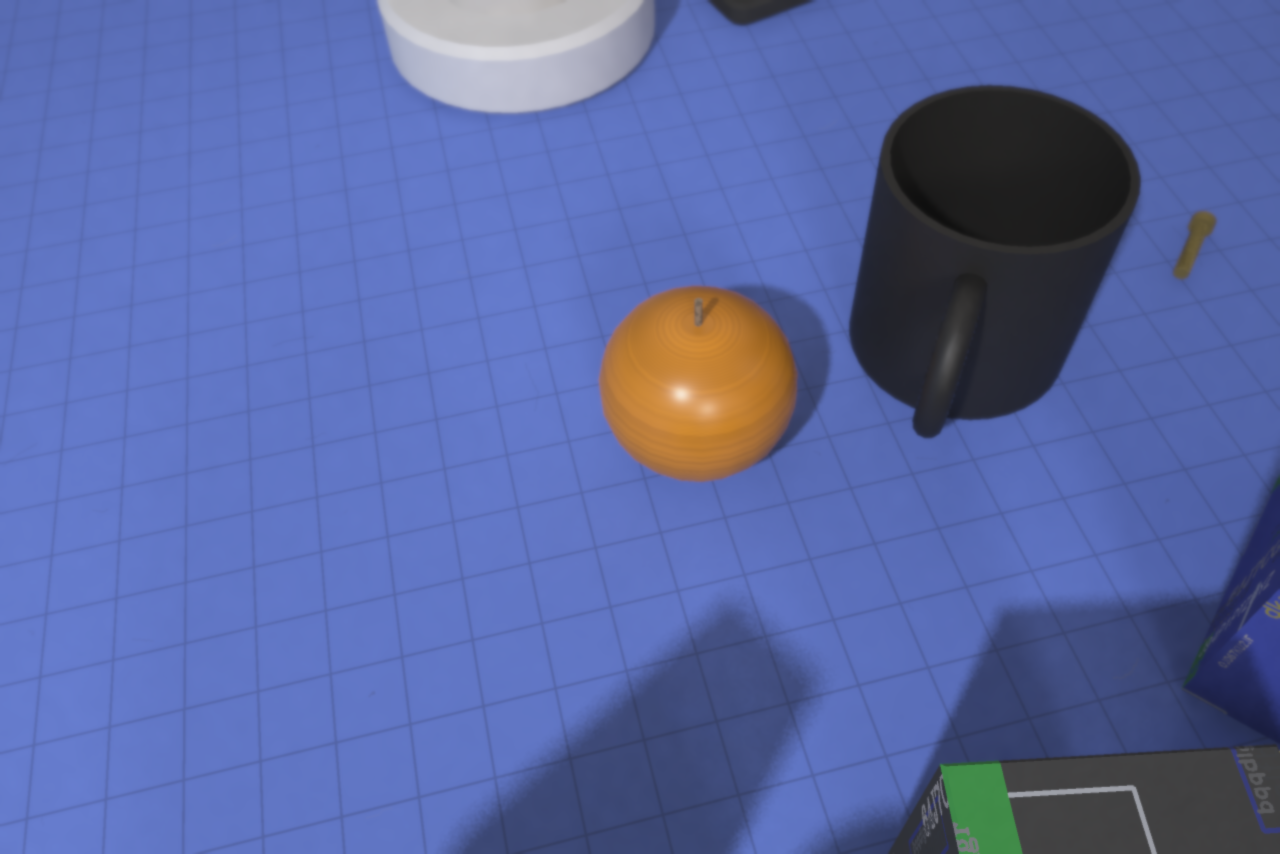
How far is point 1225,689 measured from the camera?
0.991ft

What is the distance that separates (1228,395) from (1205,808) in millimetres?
221

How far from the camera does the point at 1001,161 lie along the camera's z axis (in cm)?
37.5

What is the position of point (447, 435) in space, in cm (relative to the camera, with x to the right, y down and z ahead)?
(-6.9, 0.3, 38.0)

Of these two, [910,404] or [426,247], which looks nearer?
[910,404]

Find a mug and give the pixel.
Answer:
[997,195]

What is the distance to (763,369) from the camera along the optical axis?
326 mm

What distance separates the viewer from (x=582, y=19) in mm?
466

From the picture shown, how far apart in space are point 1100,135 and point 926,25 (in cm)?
19.7

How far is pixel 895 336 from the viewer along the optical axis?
361 mm

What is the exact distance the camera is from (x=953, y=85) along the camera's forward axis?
0.48 m

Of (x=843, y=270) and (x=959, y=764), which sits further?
(x=843, y=270)

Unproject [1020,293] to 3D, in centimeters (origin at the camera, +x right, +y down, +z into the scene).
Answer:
(11.6, -4.1, 32.2)

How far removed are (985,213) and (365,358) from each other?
0.784ft

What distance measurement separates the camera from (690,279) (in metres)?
0.42

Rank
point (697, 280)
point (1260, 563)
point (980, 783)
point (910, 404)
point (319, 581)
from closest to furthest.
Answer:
point (980, 783)
point (1260, 563)
point (319, 581)
point (910, 404)
point (697, 280)

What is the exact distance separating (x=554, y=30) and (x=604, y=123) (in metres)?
0.04

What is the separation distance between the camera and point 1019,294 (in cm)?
32.3
